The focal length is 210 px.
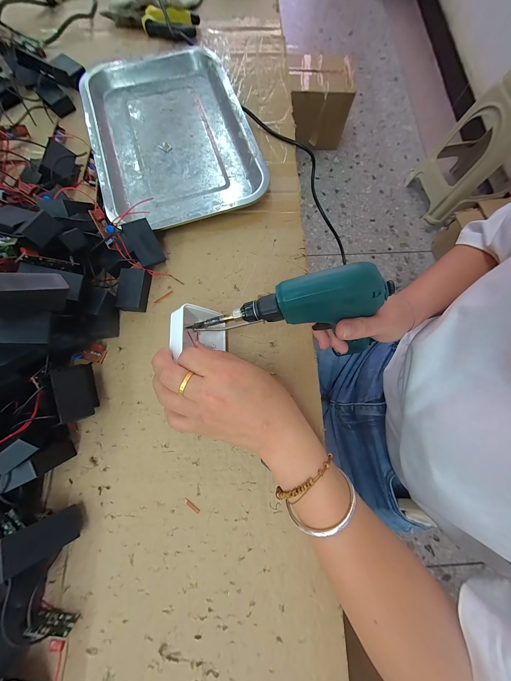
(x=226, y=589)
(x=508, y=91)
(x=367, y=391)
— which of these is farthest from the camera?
(x=508, y=91)

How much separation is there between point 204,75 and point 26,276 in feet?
1.379

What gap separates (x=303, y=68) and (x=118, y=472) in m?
1.906

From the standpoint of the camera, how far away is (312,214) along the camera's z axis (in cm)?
125.0

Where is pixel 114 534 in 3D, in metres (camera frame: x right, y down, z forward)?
(-0.137, 0.188, 0.208)

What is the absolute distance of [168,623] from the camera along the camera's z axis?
0.635ft

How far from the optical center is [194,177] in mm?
299

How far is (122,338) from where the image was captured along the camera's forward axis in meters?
0.251

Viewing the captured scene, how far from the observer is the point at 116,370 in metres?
0.243

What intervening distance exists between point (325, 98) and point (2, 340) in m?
1.707

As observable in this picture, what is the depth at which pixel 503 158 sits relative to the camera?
948 mm

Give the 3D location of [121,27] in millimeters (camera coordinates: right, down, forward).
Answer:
(-231, -542, 372)

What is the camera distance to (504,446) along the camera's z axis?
15.1 centimetres

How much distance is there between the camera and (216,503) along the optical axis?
215 mm

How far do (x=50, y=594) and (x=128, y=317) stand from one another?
270 mm

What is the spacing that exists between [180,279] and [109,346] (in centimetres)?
11.3

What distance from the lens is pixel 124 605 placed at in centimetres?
19.6

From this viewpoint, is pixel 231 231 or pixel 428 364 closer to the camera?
pixel 428 364

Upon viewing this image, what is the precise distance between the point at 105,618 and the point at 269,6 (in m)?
0.900

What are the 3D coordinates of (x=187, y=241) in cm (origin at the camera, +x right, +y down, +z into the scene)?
(-8.8, -12.9, 28.0)

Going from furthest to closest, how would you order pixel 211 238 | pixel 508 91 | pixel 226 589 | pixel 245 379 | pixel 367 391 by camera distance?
pixel 508 91 > pixel 367 391 > pixel 211 238 > pixel 226 589 > pixel 245 379

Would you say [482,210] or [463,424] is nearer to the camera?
[463,424]

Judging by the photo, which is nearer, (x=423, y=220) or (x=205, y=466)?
(x=205, y=466)
